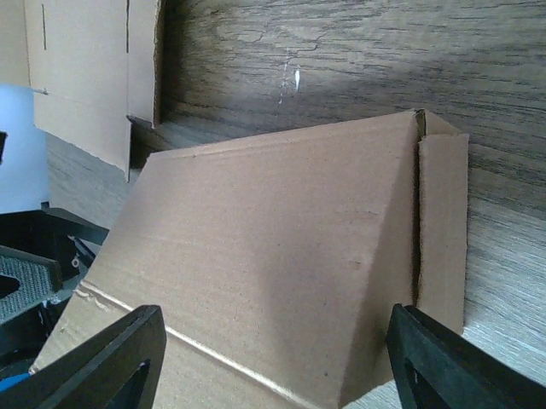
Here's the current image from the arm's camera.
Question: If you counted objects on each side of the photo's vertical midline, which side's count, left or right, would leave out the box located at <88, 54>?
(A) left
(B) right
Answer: (B) right

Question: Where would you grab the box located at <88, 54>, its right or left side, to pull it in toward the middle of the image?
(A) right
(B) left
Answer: (A) right

